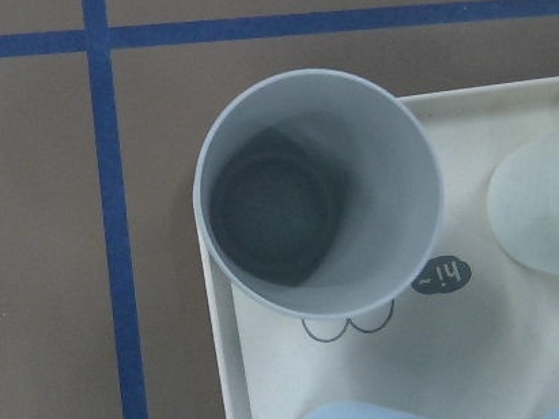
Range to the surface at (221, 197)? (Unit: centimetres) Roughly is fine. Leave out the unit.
27
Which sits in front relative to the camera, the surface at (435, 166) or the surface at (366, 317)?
surface at (435, 166)
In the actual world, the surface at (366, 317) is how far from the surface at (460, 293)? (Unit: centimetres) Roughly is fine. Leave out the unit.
4
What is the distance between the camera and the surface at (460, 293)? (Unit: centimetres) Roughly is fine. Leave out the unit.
29
